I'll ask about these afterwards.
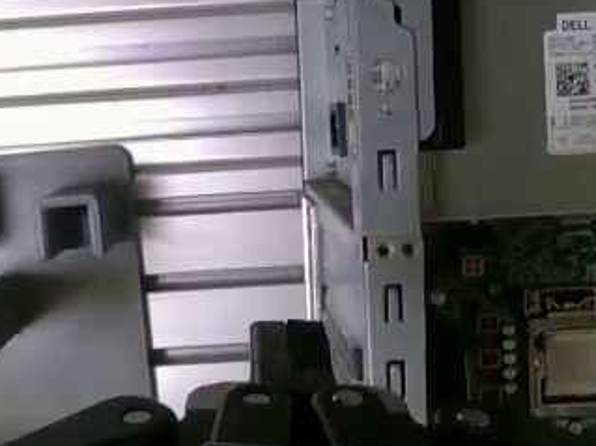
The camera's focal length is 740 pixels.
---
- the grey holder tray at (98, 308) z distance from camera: 376 mm
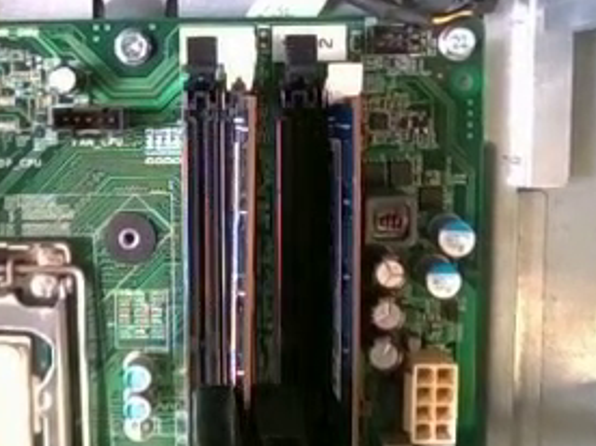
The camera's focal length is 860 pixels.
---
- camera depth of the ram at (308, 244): 173 mm
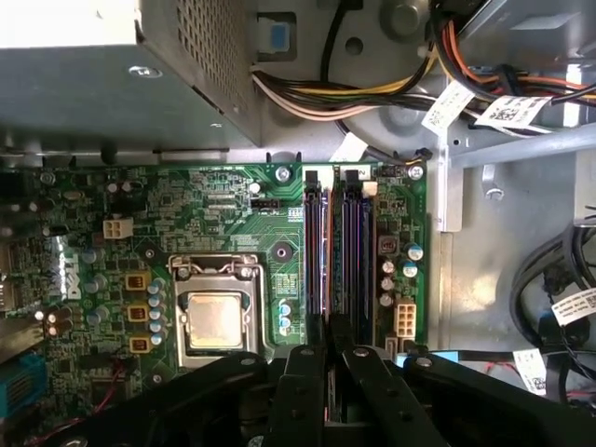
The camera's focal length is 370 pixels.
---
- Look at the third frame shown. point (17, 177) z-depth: 200 mm
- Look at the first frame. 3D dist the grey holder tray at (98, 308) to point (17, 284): 43 mm
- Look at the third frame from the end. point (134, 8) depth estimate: 358 mm
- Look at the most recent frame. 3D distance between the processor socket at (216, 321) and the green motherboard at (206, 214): 61 mm
